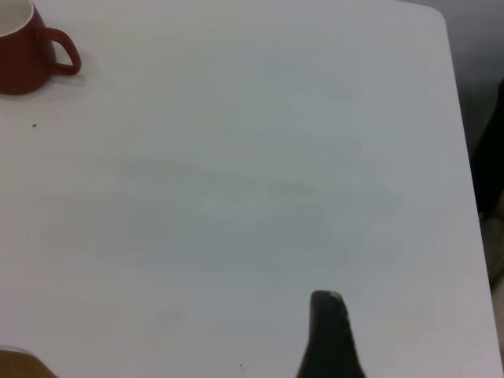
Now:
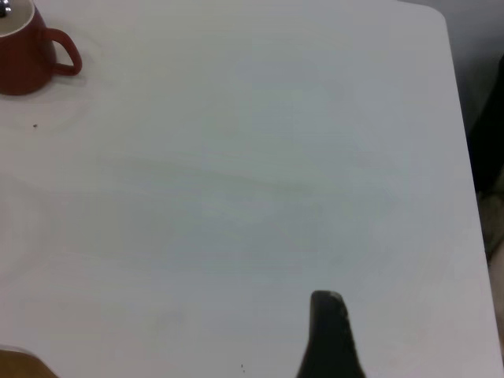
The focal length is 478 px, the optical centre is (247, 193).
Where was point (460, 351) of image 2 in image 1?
[460, 351]
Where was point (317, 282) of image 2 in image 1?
[317, 282]
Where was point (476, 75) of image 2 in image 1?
[475, 75]
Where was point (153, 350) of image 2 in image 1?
[152, 351]
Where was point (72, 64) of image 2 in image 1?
[71, 63]
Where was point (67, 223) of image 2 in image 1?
[66, 223]
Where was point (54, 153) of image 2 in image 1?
[53, 153]
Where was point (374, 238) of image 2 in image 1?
[374, 238]
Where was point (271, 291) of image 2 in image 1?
[270, 292]
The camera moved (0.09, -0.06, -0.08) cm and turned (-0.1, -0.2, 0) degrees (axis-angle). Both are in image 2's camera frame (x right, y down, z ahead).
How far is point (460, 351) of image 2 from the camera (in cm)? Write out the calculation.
In image 1: (460, 351)
Lens distortion: small
With the camera's turn undone = (460, 351) rotated by (0.1, 0.2, 0) degrees = (462, 350)
Disparity in x = 462 - 460 = 2 px, too small to triangulate
Depth by eye ≈ 43.3 cm
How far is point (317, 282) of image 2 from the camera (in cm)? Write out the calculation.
In image 1: (317, 282)
Lens distortion: small
With the camera's turn undone = (317, 282) rotated by (0.1, 0.2, 0) degrees = (319, 281)
Disparity in x = 319 - 317 = 2 px, too small to triangulate
Depth by eye ≈ 45.4 cm
